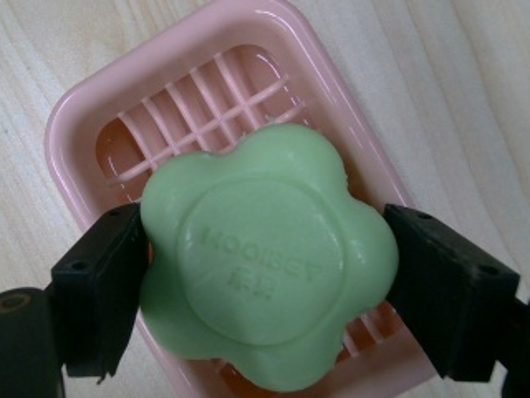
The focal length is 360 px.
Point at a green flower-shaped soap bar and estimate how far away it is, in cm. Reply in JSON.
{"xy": [274, 266], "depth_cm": 6.7}
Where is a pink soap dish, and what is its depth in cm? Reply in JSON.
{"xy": [234, 72], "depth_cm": 11.6}
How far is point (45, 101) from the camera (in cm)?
13.7
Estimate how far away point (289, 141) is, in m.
0.069
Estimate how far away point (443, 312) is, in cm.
7.0
